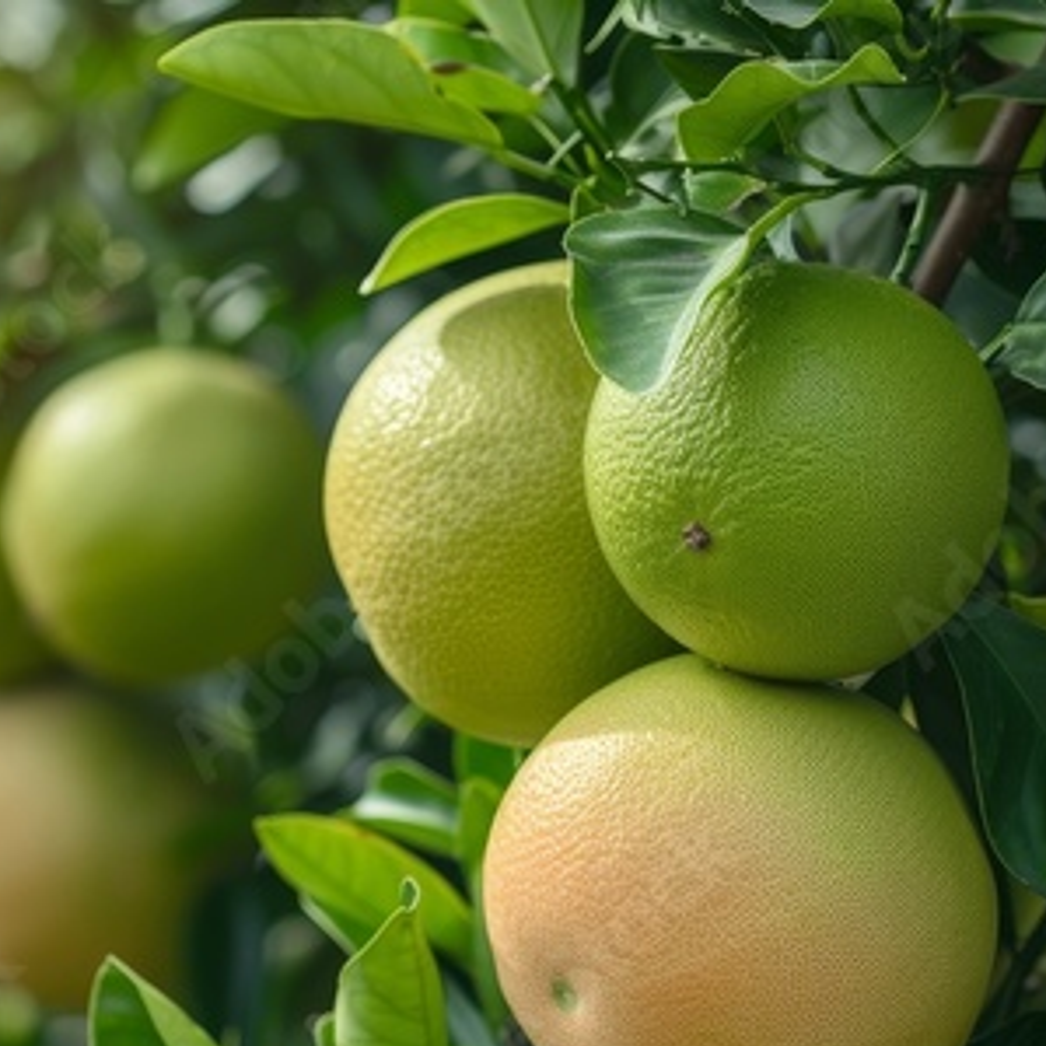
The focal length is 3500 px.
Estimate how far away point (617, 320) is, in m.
0.735
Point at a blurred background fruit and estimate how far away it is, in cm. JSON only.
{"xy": [61, 837], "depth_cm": 123.4}
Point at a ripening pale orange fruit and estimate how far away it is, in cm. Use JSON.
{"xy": [739, 907], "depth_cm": 73.9}
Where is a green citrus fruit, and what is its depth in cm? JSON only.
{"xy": [481, 512], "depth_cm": 79.7}
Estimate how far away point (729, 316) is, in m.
0.758
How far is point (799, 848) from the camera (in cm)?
74.1
